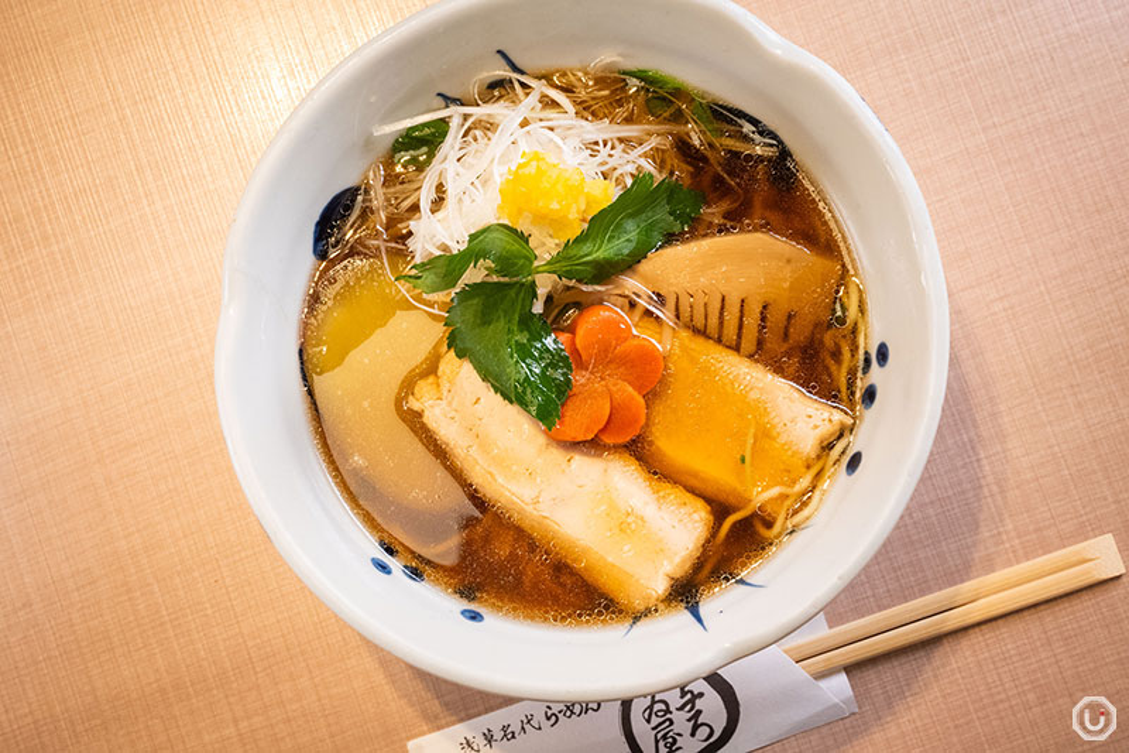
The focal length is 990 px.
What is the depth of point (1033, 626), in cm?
30.8
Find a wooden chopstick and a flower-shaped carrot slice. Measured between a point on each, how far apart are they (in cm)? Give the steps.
Wooden chopstick: pixel (961, 605), depth ≈ 30.5 cm
Flower-shaped carrot slice: pixel (606, 377), depth ≈ 28.9 cm
Difference in the image plane ≈ 13.1 cm
Depth difference = 30.5 - 28.9 = 1.6 cm
Distance = sqrt(difference in the image plane^2 + depth difference^2) = sqrt(13.1^2 + 1.6^2) = 13.2 cm
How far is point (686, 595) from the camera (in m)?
0.289
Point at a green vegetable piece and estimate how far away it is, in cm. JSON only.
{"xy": [625, 230], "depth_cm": 27.9}
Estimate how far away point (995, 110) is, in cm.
31.1
